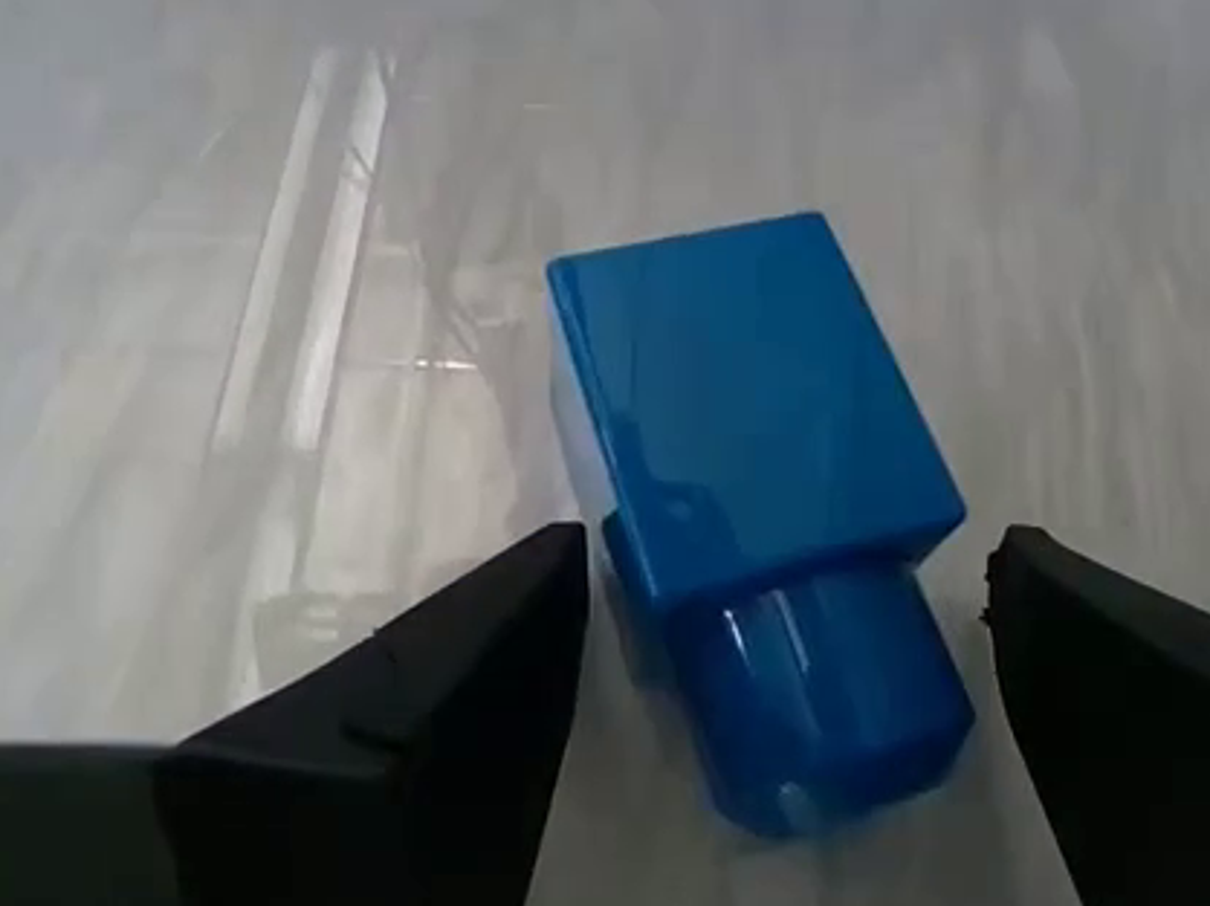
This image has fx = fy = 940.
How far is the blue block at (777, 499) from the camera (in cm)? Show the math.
Actual size ≈ 5.7 cm
Endpoints: (709, 232), (858, 815)
Size in the image = sqrt((858 - 709)^2 + (815 - 232)^2) = 602 px
Depth = focal length * actual size / size in the image = 940 * 5.7 / 602 = 8.9 cm
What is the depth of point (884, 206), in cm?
14.5
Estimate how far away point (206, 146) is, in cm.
13.7
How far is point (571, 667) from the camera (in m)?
0.098
